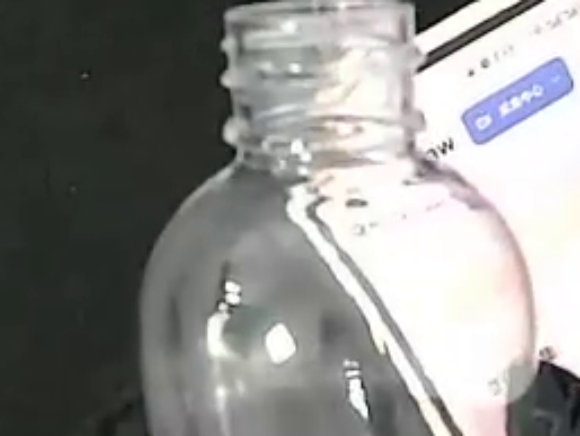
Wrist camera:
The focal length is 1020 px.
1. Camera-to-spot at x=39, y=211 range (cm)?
19.4
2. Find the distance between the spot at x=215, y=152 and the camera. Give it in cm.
19.8
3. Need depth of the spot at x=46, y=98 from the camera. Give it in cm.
19.3
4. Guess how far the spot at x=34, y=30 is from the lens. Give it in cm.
19.2
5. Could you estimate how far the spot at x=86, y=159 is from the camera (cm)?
19.5
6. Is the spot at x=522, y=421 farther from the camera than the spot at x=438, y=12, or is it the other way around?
spot at x=438, y=12
